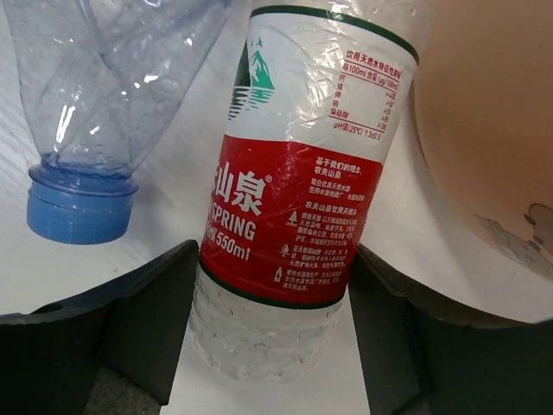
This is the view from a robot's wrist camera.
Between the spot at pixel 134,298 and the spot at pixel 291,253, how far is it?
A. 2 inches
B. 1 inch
A. 2 inches
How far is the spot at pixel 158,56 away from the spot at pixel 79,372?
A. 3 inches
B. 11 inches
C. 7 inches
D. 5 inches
D. 5 inches
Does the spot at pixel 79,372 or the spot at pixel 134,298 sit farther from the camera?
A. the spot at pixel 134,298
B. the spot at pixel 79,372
A. the spot at pixel 134,298
